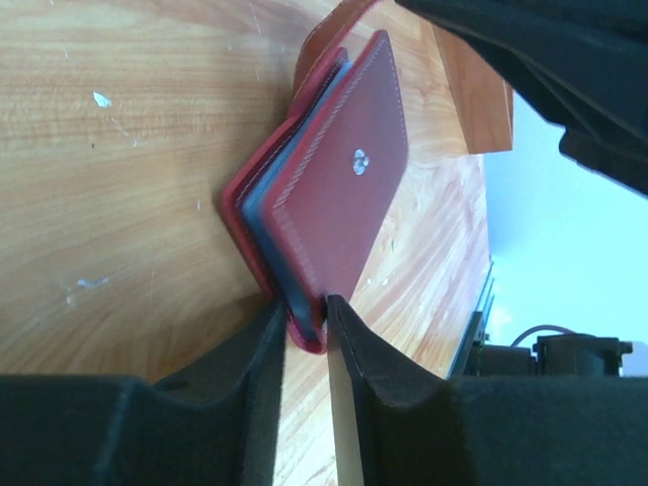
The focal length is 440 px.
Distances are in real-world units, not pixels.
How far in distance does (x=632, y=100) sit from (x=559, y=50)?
21 mm

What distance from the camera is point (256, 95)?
14.6 centimetres

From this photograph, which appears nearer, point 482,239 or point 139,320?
point 139,320

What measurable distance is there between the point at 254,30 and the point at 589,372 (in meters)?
0.427

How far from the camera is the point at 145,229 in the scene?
10.4cm

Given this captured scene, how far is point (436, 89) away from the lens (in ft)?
1.266

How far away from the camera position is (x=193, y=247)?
0.119m

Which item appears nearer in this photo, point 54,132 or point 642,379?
point 642,379

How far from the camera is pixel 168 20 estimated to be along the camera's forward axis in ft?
0.364

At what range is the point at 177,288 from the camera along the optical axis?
11.3 cm

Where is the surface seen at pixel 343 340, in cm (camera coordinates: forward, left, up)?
(10.0, -0.4, -2.2)

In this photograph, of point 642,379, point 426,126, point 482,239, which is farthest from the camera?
point 482,239

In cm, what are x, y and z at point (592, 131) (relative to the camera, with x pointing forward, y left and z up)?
(14.1, -8.5, 3.5)

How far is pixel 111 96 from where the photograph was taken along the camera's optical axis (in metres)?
0.096

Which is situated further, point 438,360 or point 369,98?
point 438,360

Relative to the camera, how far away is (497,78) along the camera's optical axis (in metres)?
0.422

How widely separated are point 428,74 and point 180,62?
11.40 inches

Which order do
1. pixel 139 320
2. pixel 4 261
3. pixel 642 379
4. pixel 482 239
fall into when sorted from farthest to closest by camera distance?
pixel 482 239, pixel 139 320, pixel 4 261, pixel 642 379

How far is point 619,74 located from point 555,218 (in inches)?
26.43

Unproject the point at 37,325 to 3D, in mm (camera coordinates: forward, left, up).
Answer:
(81, 55, -16)

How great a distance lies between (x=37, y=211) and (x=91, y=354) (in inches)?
1.26

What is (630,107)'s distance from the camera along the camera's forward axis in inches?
4.20

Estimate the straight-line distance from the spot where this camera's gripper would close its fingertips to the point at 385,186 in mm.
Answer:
68

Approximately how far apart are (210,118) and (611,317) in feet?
2.581

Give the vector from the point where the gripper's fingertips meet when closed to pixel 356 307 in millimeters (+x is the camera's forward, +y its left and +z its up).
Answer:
(71, -23, -12)

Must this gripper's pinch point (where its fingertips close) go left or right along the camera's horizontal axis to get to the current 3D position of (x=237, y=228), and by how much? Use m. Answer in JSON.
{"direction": "left", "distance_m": 0.018}

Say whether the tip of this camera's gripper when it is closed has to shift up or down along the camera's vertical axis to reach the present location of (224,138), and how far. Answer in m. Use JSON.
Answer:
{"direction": "up", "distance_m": 0.051}
